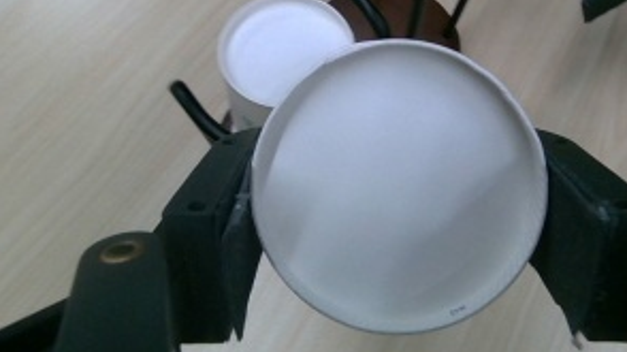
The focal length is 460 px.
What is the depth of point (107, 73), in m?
0.325
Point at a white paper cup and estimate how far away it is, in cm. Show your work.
Position in the image: (286, 30)
Endpoints: (228, 86), (322, 2)
Span in the image = √((322 - 228)² + (86 - 2)²) = 126 px
Physical span ≈ 5.2 cm
Distance = focal length × physical span / span in the image = 460 × 5.2 / 126 = 19.0 cm
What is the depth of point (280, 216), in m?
0.087
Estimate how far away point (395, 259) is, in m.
0.087
